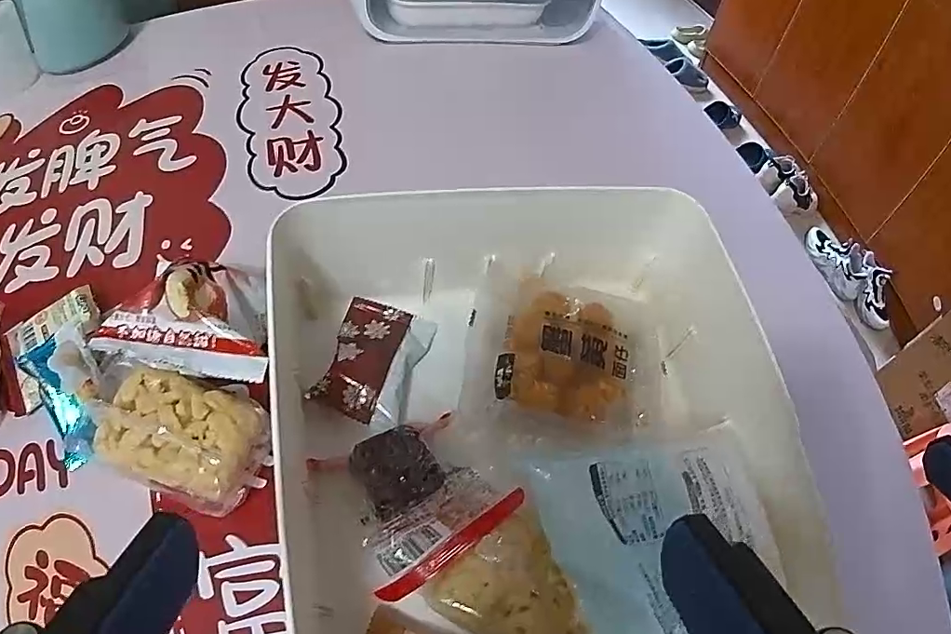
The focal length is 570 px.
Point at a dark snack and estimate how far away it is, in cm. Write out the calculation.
Location: (395, 465)
Edge pixels: (376, 434), (416, 504)
Span in pixels = √((416 - 376)² + (504 - 434)²) = 81 px
Actual span ≈ 4.0 cm
Distance = focal length · actual span / span in pixels = 570 · 4.0 / 81 = 28.1 cm
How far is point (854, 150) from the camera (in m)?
1.292
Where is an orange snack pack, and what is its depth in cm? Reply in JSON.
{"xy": [563, 362], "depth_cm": 28.6}
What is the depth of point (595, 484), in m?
0.248
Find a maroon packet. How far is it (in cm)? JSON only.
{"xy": [368, 353], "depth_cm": 30.9}
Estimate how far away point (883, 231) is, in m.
1.265
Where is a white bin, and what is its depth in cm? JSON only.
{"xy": [493, 213], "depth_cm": 29.7}
